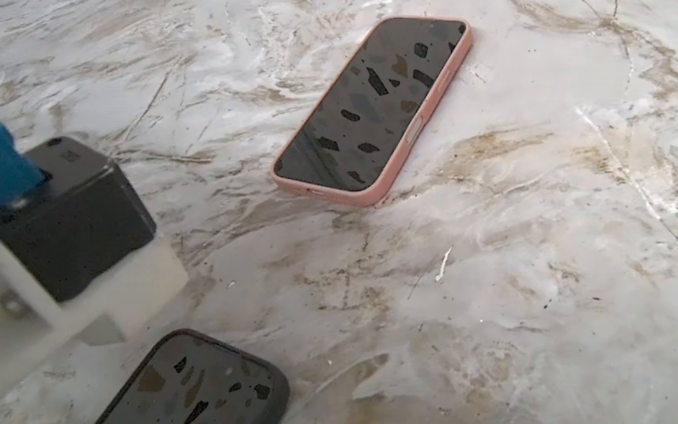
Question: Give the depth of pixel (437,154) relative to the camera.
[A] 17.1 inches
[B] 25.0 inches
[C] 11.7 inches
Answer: C

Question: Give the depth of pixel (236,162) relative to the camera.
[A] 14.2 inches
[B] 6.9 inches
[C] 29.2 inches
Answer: A

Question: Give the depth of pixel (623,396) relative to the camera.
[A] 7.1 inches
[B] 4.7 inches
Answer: A

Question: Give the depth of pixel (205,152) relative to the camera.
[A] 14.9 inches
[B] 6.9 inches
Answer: A

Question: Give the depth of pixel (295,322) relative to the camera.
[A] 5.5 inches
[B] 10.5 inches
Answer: B

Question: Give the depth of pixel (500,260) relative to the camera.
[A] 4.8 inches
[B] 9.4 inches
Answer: B

